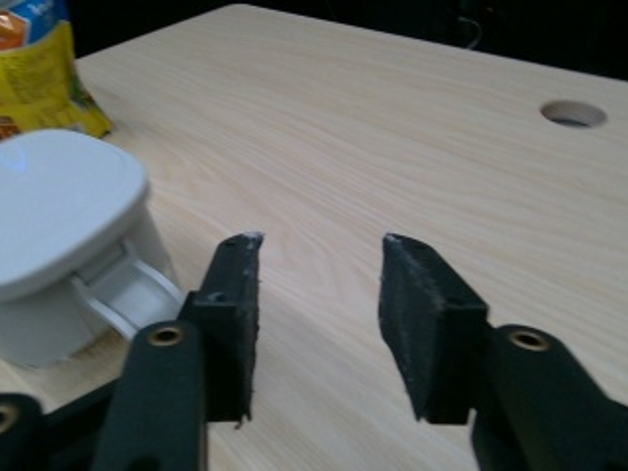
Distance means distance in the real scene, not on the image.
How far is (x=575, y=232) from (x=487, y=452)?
0.811ft

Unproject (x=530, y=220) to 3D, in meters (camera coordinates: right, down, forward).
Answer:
(0.137, -0.009, 0.282)

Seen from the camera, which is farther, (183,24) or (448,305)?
(183,24)

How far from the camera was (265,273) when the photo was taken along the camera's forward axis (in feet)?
0.85

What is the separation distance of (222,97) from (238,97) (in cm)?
1.7

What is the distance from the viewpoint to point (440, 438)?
186mm

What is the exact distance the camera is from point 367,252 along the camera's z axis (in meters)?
0.27

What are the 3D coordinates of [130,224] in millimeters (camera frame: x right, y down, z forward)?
(-64, -4, 143)

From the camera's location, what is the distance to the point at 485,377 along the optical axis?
0.07 meters

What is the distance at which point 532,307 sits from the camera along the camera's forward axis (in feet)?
0.77

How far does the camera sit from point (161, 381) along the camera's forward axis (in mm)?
57

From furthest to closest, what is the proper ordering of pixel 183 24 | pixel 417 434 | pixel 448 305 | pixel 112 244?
pixel 183 24
pixel 417 434
pixel 112 244
pixel 448 305

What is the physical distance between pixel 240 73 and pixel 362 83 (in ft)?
0.46

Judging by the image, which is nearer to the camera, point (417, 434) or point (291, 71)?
point (417, 434)

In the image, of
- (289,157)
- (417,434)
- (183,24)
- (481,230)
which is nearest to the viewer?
(417,434)

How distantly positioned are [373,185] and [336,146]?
0.06 metres

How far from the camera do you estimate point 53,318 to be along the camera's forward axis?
13.4 centimetres

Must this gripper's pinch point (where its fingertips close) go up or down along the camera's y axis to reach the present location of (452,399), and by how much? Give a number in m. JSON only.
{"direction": "down", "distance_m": 0.022}

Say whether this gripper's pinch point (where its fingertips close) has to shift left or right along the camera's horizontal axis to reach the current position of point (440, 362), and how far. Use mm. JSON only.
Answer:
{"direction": "right", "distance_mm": 22}

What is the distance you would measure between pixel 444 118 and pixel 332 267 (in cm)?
20.2

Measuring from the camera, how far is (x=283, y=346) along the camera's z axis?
22.1 cm

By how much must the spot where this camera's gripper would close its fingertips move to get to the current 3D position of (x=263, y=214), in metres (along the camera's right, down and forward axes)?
(-0.035, -0.021, 0.186)

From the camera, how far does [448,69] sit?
45.8cm

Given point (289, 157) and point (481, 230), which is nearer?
point (481, 230)

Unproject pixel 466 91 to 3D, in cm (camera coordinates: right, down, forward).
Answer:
(14.4, -13.8, 42.1)

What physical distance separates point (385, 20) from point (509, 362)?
170.9 cm

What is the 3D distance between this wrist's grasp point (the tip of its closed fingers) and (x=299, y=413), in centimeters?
11.2
